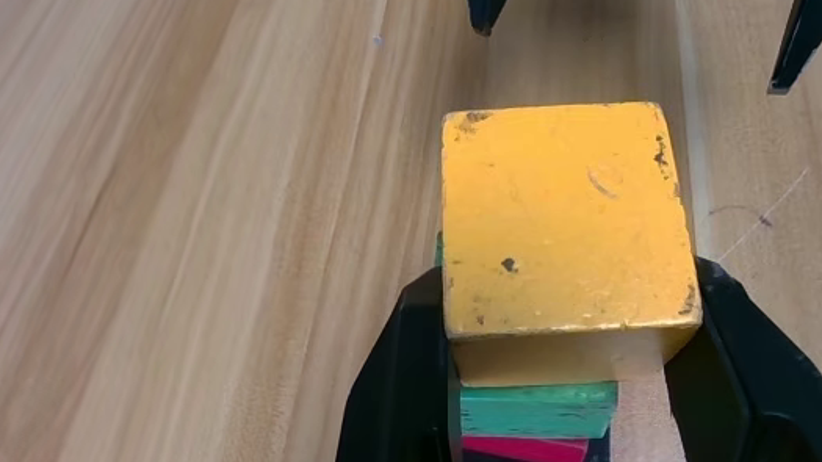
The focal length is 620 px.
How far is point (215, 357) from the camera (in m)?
0.22
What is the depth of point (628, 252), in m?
0.09
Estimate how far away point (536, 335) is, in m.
0.09
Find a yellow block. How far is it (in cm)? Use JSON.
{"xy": [572, 287], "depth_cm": 9.2}
